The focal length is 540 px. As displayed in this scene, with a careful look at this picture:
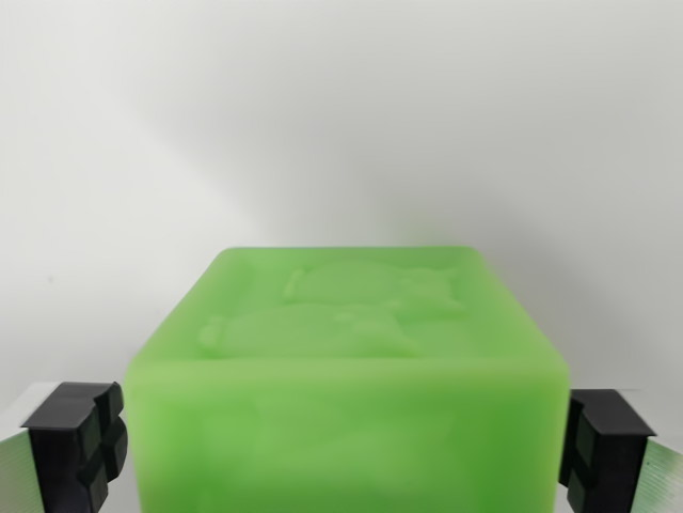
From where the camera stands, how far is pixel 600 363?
0.397ft

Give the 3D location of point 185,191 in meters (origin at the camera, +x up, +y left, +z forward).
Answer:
(0.014, 0.034, 0.111)

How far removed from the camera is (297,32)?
0.102m

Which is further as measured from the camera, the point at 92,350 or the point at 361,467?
the point at 92,350

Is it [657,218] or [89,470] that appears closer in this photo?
[89,470]

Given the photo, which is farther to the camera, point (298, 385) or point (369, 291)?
point (369, 291)

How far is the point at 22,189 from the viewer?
11.1cm

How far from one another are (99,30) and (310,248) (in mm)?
57

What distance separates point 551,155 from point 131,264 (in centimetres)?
9.0

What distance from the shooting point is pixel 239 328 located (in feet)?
0.257

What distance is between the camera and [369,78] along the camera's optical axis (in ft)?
0.343

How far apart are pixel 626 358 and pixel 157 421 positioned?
0.100 metres

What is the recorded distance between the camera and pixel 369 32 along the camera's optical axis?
102 millimetres

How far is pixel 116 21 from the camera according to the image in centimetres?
10.2

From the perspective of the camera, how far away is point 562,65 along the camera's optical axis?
4.09 inches

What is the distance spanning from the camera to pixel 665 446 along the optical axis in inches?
3.31

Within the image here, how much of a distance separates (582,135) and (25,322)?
12.3 centimetres

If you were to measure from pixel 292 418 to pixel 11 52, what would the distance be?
0.089m

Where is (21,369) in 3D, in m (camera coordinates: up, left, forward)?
(-0.025, 0.073, 0.122)

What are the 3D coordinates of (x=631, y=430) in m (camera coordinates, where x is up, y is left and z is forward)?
(-0.028, -0.046, 0.089)

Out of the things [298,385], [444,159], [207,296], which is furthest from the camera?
[444,159]

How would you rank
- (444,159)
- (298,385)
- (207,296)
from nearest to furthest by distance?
(298,385) → (207,296) → (444,159)

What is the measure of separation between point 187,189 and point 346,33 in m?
0.044
